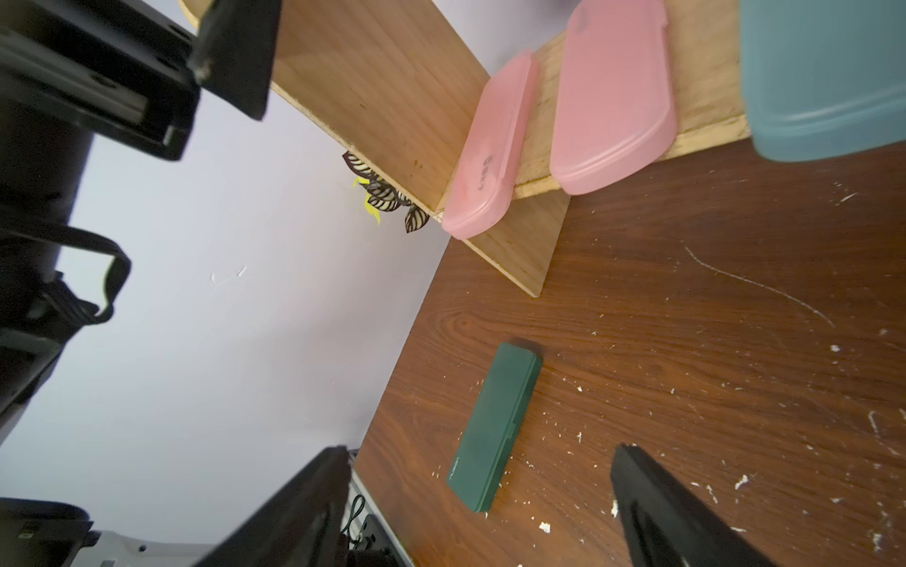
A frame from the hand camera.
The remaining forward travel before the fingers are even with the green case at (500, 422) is 23.4 centimeters.
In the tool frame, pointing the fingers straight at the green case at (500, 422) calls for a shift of 4.0 centimeters to the right and 24.7 centimeters down.
